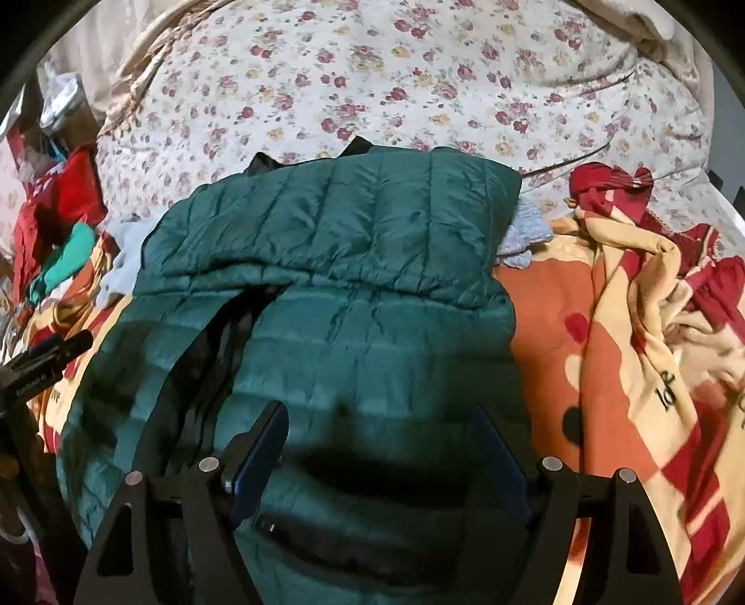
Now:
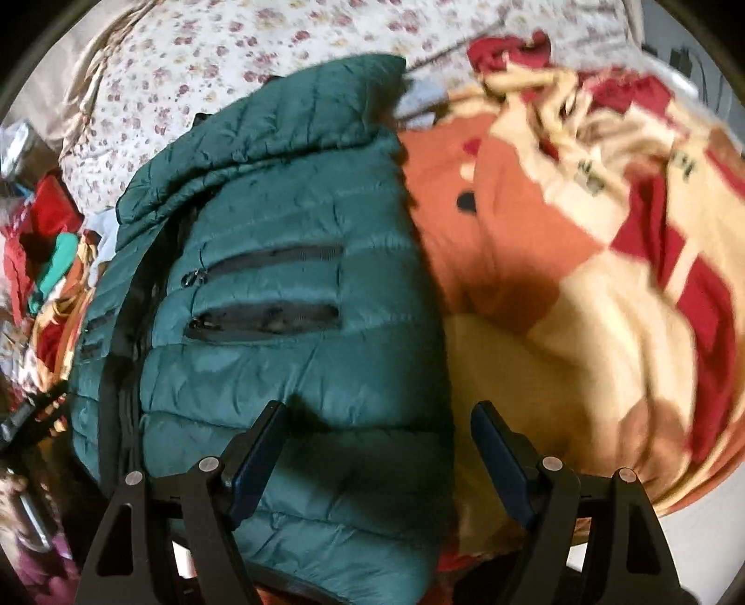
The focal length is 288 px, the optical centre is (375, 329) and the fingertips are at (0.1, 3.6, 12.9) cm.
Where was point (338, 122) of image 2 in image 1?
[460, 273]
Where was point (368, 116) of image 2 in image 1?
[488, 267]
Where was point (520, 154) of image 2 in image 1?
[621, 360]
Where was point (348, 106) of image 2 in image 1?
[470, 248]
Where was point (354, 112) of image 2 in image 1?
[476, 260]
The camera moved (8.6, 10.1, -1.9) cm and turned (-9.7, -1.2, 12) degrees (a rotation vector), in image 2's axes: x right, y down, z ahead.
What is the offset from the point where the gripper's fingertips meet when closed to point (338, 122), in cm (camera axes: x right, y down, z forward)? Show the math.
Match in image 1: (460, 273)
Lens distortion: too large to triangulate
Depth by eye ≈ 21.0 cm
Right of the camera ≈ -3.3 cm
Down from the camera ≈ -18.8 cm
From the fingertips = (right, down, depth) − fingertips = (-3.3, -18.8, 21.0) − (0.1, 3.6, 12.9) = (-3.4, -22.4, 8.1) cm
Between the fingers? no
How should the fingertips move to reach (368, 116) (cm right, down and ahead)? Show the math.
Match in image 1: (488, 267)
Lens distortion: too large to triangulate
Depth by eye ≈ 21.7 cm
Right of the camera ≈ -0.7 cm
Down from the camera ≈ -20.2 cm
From the fingertips = (right, down, depth) − fingertips = (-0.7, -20.2, 21.7) − (0.1, 3.6, 12.9) = (-0.8, -23.8, 8.8) cm
Between the fingers? no
